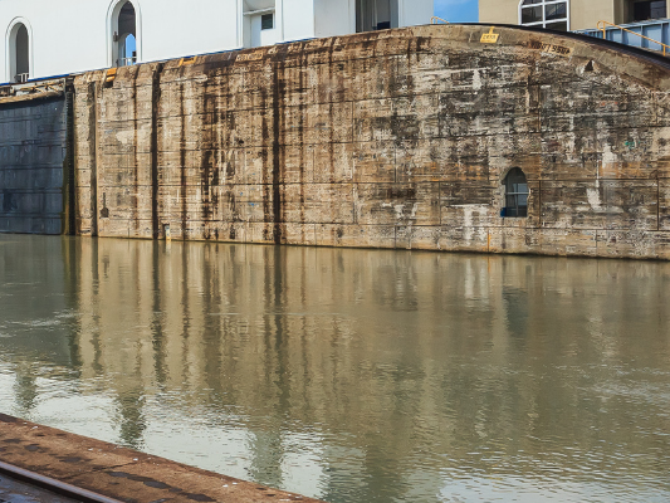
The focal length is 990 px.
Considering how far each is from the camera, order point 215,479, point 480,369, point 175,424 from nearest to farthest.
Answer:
point 215,479
point 175,424
point 480,369

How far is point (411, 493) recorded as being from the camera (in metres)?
6.21

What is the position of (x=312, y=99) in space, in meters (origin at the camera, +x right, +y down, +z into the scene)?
(-0.56, -3.81, 24.51)

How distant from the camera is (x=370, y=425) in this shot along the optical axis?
7871 mm

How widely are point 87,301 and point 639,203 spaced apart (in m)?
10.6

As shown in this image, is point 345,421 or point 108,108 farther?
point 108,108

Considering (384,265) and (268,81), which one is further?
(268,81)

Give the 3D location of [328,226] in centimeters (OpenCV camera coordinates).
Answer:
(-15, -63, 2429)

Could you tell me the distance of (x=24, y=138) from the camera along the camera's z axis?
31.6 m

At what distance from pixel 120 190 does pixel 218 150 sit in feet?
13.9

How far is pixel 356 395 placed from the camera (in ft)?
29.2

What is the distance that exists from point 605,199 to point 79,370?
41.6 ft

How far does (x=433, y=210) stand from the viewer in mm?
22318

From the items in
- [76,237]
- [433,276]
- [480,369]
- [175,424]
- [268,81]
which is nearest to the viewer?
[175,424]

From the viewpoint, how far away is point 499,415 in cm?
811

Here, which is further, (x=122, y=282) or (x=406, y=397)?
(x=122, y=282)

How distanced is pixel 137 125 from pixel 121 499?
2455 cm

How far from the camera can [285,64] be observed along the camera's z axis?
25.0 metres

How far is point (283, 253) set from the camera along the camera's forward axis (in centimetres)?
2331

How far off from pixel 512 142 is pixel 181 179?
10.6 metres

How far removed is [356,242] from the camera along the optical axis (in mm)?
23654

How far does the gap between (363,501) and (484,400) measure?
2.86m

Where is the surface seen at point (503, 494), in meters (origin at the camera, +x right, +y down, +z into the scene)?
(1.04, 1.49, 6.16)
